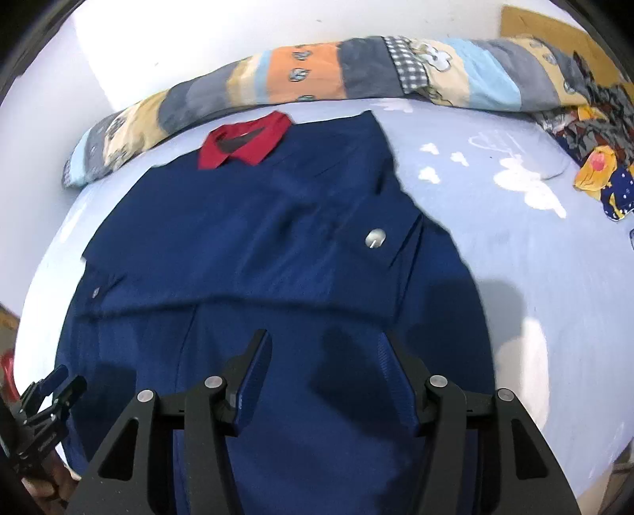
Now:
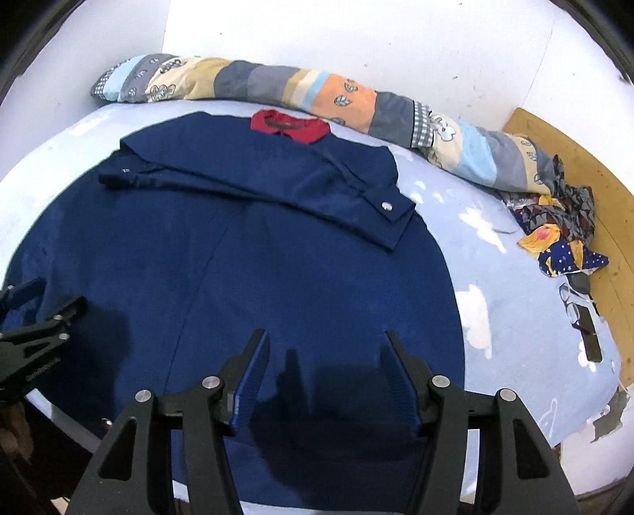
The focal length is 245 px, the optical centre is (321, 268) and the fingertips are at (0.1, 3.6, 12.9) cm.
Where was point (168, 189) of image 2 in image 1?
[126, 317]
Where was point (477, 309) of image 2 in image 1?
[534, 362]
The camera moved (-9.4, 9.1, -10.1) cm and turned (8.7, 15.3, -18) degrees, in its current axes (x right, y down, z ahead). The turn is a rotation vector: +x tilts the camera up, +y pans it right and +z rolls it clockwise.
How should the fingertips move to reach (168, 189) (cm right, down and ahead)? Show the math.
Match in image 1: (126, 317)
Lens distortion: too large to triangulate
Estimated depth ≈ 23.6 cm
Right of the camera ≈ -18.0 cm
Down from the camera ≈ -9.3 cm
Offset = (right, down, depth) − fingertips = (-18.0, -9.3, 23.6) − (0.1, 3.6, 12.9) = (-18.1, -12.9, 10.7) cm
Is that point where the fingertips would close? no
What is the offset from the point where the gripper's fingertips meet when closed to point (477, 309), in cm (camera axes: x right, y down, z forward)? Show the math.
Match in image 1: (534, 362)
Lens distortion: too large to triangulate
Estimated depth ≈ 25.5 cm
Right of the camera ≈ 19.3 cm
Down from the camera ≈ 5.1 cm
Offset = (right, down, depth) − fingertips = (19.3, 5.1, 25.5) − (0.1, 3.6, 12.9) = (19.2, 1.5, 12.6) cm
Is that point where the fingertips would close? no
